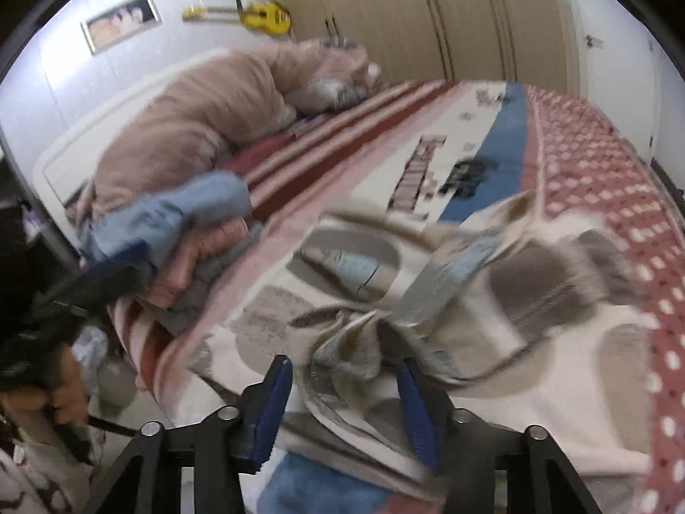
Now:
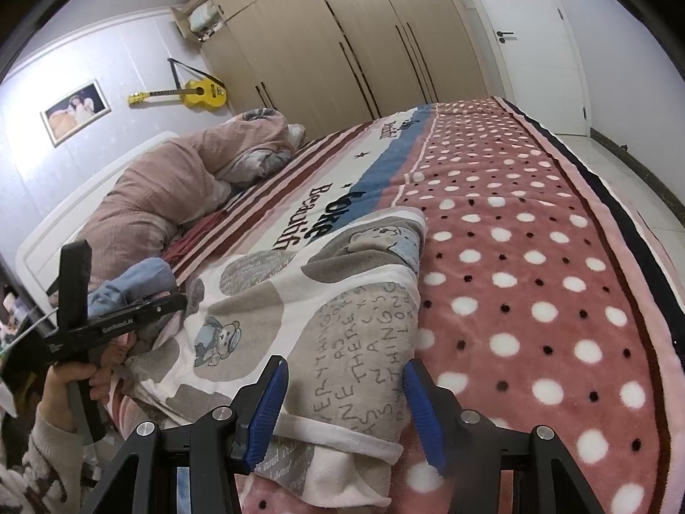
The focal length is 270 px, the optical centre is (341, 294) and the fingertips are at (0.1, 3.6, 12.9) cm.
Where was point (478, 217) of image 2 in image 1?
[626, 245]
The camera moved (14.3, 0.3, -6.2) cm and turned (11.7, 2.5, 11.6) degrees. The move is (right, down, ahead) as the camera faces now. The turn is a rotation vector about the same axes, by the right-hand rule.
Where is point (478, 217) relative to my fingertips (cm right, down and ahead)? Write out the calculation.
In image 1: (626, 245)
Lens distortion: too large to triangulate
Estimated depth ≈ 24.8 cm
Right of the camera ≈ 14.2 cm
Down from the camera ≈ -8.1 cm
From the fingertips = (right, down, depth) - fingertips = (14.2, -8.1, 24.8) - (0.1, 3.6, 12.9) = (14.1, -11.7, 11.9) cm
Is that point where the fingertips would close? no
